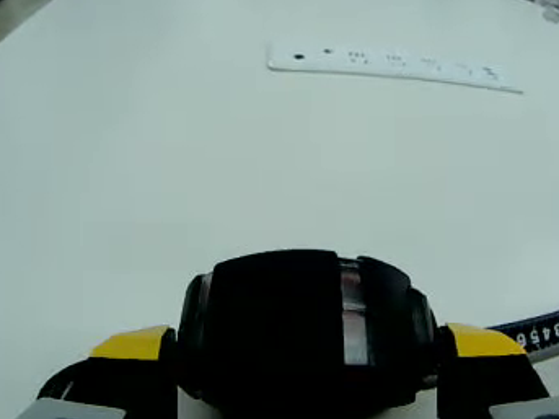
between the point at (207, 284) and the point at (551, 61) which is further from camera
The point at (551, 61)
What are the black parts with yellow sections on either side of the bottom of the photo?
Gripper fingers
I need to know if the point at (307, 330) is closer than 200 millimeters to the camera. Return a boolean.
True
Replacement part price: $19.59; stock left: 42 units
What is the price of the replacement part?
$19.59
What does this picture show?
A close-up camera view over a pale surface shows a dark object between two black and yellow gripper fingers, with a white strip lying farther back.
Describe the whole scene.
A pale, mostly bare surface fills the view, with a thin white strip with markings on it lying near the top. At the bottom, a bulky black object sits between two black gripper fingers with yellow parts. Part of a dark strip with white numbers shows at the right edge.
